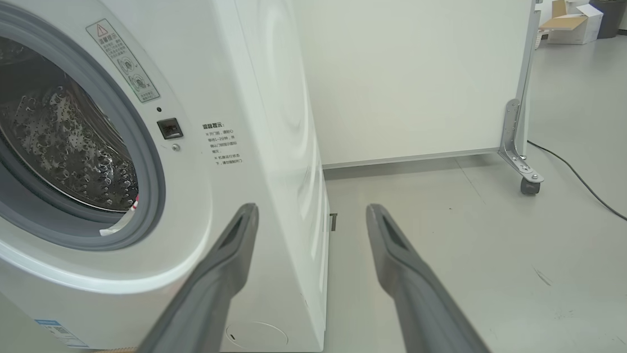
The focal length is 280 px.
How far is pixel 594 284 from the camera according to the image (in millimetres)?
511

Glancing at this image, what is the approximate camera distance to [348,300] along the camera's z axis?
565 millimetres

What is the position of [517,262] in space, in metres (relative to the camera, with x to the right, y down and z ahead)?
(0.433, 0.182, 0.585)

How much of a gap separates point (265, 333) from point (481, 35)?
0.87 meters

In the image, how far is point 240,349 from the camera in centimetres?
46.5

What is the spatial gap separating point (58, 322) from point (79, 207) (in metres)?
0.25

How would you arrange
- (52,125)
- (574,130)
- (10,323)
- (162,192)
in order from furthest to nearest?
(574,130) → (10,323) → (52,125) → (162,192)

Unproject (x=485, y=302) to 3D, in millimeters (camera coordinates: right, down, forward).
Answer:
(329, 241, 516)

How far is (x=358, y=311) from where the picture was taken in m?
0.54

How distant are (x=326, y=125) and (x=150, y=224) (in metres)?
0.65

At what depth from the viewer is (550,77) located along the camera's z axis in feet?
5.29

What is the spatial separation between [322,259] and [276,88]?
35.2cm

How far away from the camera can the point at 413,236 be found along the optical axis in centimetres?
69.9

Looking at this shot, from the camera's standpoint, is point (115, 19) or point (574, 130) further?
point (574, 130)

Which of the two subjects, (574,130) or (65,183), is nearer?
(65,183)

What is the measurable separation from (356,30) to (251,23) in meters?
0.56

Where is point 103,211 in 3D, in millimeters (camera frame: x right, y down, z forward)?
(-349, 57, 427)

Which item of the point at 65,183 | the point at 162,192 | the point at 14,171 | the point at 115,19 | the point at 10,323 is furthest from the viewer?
the point at 10,323

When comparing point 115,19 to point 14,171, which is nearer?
point 115,19

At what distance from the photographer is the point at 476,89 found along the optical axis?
0.82 m

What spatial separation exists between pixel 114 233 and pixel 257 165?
248mm

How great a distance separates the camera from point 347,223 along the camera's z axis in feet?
2.59

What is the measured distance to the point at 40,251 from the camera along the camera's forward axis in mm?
383
